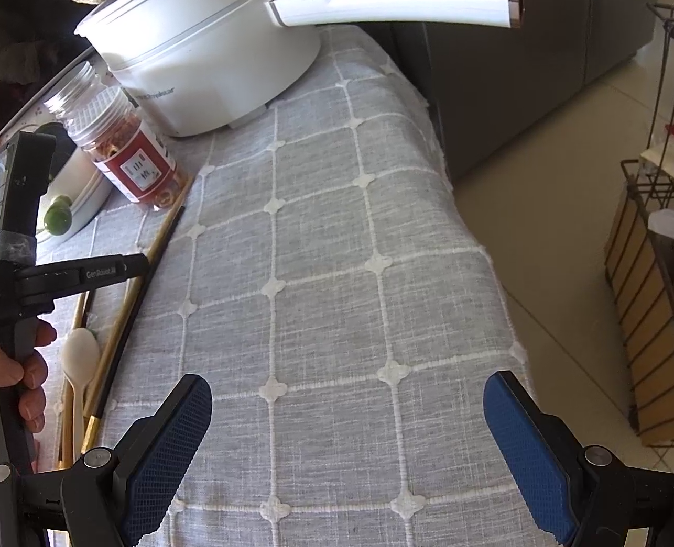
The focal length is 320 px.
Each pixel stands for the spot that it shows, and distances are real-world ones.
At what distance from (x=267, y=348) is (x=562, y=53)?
2.275ft

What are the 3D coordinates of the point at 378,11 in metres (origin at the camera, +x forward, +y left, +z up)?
(0.246, -0.030, 0.201)

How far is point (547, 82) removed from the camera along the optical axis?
559 millimetres

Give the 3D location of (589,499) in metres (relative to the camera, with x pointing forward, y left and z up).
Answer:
(0.058, -0.052, -0.048)

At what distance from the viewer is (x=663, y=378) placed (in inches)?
10.62

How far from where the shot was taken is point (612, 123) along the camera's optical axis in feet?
2.026

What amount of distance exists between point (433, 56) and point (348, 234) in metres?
0.301

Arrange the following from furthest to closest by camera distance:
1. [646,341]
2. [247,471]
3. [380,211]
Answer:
[646,341] → [380,211] → [247,471]

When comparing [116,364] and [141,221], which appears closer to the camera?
[116,364]

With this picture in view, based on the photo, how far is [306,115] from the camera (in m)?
0.338

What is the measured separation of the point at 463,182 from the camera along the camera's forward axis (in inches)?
24.90

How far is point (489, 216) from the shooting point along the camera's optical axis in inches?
23.10

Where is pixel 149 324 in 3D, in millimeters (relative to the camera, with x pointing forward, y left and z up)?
(276, 147, -40)

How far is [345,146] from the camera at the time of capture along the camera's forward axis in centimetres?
30.2

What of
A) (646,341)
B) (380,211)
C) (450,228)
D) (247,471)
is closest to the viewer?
(247,471)

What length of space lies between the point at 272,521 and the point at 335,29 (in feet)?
1.656

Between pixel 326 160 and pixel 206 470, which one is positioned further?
pixel 326 160

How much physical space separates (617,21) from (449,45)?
1.900 ft

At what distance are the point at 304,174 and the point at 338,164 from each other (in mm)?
28

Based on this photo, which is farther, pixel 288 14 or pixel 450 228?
pixel 288 14

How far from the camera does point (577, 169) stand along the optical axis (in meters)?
0.583

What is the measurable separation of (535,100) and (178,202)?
0.607 m

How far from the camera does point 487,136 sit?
563 millimetres
